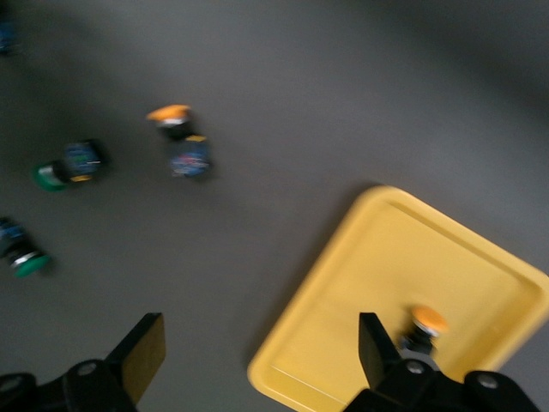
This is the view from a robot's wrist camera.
please estimate depth for the point at (x=210, y=266)
Give it in m. Round it.
0.45
Estimate depth: the point at (x=29, y=249). Give it in m. Round it.
0.45
Estimate the distance from the camera to the point at (x=350, y=251). Give it in m. Round it.
0.42
Where along the depth axis is the point at (x=17, y=392), counting from the camera, in m? Round it.
0.09
If I'm looking through this camera, how far away is the point at (x=181, y=318), in m? Round it.
0.47
I'm wondering how far the point at (x=350, y=251) is from the point at (x=181, y=130). Give it in m. Round it.
0.25
